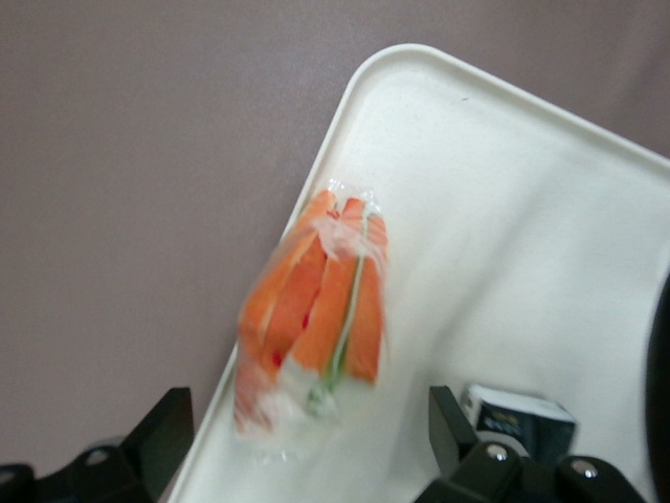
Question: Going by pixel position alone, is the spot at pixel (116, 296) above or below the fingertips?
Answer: Above.

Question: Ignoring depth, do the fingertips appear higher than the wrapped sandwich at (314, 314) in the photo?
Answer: Nope.

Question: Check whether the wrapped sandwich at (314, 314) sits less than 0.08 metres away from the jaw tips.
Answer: Yep.

